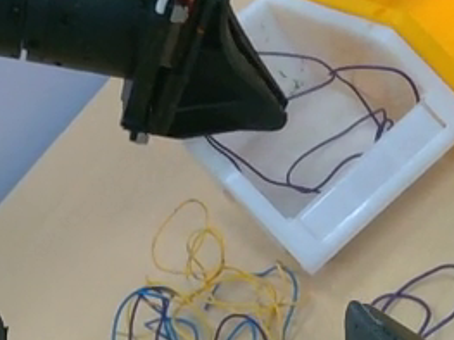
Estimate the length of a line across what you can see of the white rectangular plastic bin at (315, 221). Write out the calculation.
Real size ≈ 12.3 cm
Opposite edges: (231, 195), (394, 33)
Apparent size = √((394 − 231)² + (195 − 33)²) = 230 px
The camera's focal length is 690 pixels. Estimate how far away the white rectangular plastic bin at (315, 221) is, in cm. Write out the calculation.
Distance from the camera = focal length × real size / apparent size = 690 × 12.3 / 230 = 36.9 cm
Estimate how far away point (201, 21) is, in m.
0.326
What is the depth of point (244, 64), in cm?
36.9
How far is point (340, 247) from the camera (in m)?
0.364
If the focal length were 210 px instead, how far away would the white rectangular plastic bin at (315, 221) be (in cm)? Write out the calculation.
Distance from the camera = focal length × real size / apparent size = 210 × 12.3 / 230 = 11.2 cm
